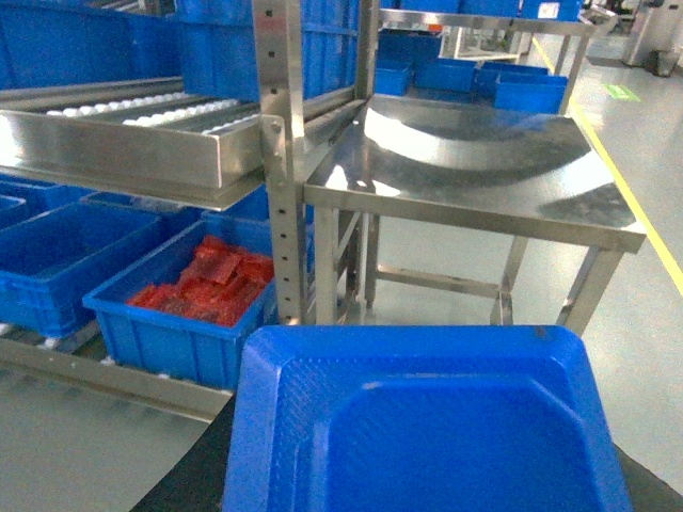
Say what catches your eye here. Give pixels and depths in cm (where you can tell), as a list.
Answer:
- blue bin (63, 262)
- bottom shelf (106, 374): 93.7 cm

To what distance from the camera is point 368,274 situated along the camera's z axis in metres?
1.56

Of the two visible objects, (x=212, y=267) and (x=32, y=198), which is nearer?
(x=212, y=267)

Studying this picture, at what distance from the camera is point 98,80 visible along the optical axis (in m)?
0.97

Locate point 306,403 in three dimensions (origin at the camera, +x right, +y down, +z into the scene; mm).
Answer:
(-8, 24, 75)

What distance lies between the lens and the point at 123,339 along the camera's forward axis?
91.5 cm

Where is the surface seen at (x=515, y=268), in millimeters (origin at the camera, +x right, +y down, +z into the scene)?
(542, 2, 1414)

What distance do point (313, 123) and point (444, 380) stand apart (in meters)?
0.82

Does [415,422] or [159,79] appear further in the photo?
[159,79]

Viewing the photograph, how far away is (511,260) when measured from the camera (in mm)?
1407

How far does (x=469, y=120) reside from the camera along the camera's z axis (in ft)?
3.58

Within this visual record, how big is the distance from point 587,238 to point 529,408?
27.31 inches

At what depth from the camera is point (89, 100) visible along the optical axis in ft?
2.93

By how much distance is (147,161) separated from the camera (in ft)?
1.90

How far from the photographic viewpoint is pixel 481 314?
1678 mm

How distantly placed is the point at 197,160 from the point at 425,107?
787mm

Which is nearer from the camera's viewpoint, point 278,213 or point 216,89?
point 278,213

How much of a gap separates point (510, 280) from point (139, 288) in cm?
111.9
